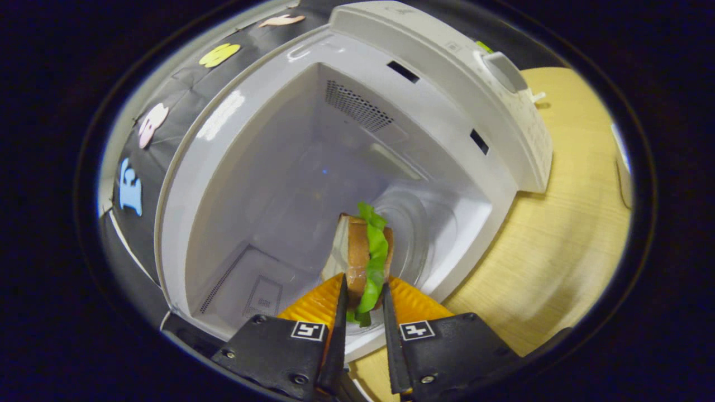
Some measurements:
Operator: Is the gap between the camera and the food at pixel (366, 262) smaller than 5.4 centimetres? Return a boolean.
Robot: false
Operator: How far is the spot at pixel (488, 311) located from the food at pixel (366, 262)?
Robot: The distance is about 12.8 centimetres.
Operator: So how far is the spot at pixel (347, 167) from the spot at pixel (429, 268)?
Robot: They're about 25.8 centimetres apart.
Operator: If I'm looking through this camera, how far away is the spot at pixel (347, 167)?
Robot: It's 33.9 centimetres away.
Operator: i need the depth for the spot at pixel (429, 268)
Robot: The camera is 14.7 centimetres from the spot at pixel (429, 268).
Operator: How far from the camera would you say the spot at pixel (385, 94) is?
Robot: About 8.6 centimetres.
